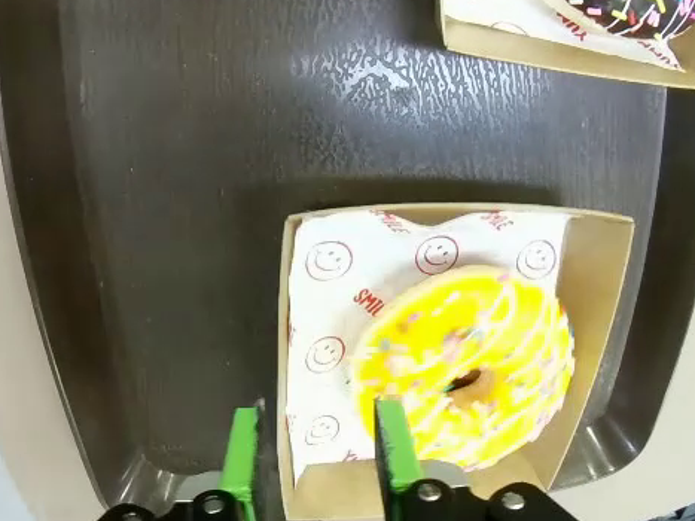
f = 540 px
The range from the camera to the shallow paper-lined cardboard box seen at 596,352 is 21 centimetres.
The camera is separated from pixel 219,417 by 24 centimetres.
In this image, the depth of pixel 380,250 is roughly 19 centimetres.
